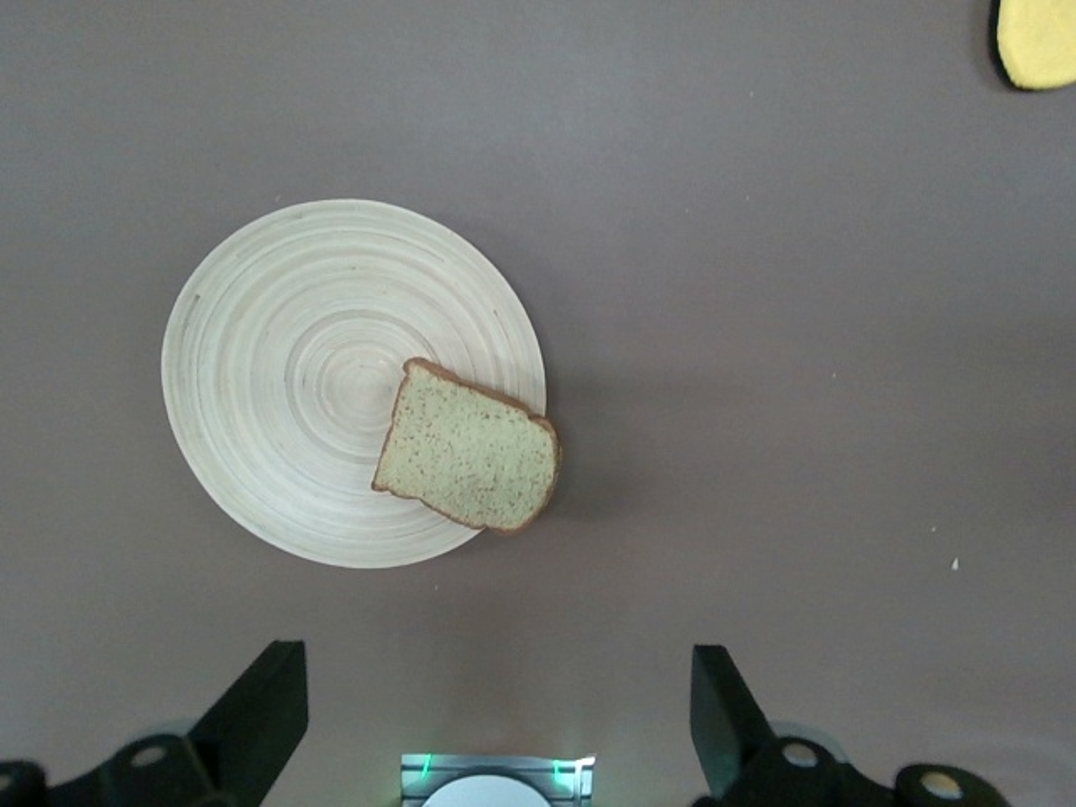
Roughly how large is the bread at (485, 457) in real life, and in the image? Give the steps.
True size ≈ 14.0 cm
Edge pixels: (393, 421), (554, 485)
Apparent size = √((554 − 393)² + (485 − 421)²) = 173 px
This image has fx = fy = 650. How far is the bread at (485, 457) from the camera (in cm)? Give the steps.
Depth = focal length × true size ÷ apparent size = 650 × 14.0 ÷ 173 = 52.6 cm
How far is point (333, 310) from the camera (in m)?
0.516
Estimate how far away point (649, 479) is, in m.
0.573
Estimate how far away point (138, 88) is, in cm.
48.0
